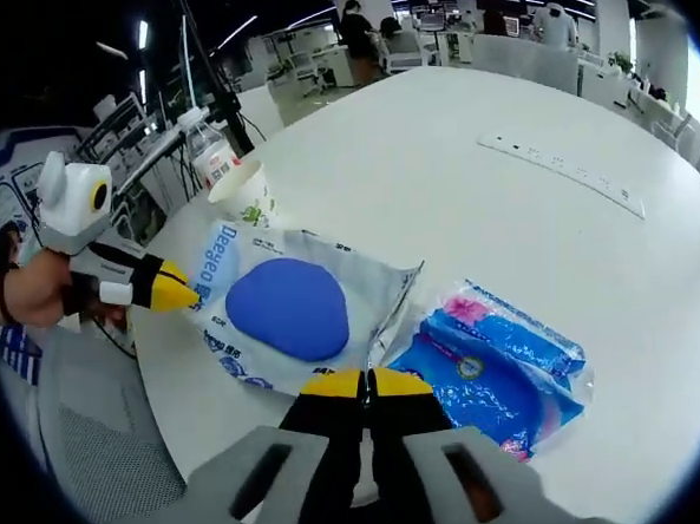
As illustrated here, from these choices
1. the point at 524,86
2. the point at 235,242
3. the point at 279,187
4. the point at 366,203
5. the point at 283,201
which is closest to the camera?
the point at 235,242

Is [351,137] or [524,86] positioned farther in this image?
[524,86]

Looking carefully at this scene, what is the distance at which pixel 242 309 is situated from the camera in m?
0.189

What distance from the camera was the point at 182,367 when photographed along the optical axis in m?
0.209

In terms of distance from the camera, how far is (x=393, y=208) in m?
0.266

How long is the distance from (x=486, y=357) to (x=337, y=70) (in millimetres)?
4537

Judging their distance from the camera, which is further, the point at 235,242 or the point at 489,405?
the point at 235,242

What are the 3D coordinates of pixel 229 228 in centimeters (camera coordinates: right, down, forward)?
(-11.5, -3.2, 21.7)

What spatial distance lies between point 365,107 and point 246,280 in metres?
0.500

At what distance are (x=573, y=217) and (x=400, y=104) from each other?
44.3 centimetres

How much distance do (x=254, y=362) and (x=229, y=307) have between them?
2.10 inches

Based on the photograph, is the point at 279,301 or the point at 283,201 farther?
the point at 283,201

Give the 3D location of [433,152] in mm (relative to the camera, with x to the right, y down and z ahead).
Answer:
(119, -157, 318)

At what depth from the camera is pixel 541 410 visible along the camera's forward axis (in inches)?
3.88

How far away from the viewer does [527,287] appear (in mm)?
170

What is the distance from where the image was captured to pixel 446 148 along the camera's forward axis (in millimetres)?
319

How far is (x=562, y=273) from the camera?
164 millimetres

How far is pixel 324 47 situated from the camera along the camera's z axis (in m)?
3.115

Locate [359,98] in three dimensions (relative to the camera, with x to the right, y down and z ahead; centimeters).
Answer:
(2.1, -44.1, 56.8)

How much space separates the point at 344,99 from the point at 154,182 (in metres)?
1.500

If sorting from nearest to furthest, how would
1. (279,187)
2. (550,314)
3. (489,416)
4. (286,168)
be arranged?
(489,416) → (550,314) → (279,187) → (286,168)

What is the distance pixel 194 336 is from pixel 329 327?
0.175m

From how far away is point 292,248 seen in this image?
215 millimetres
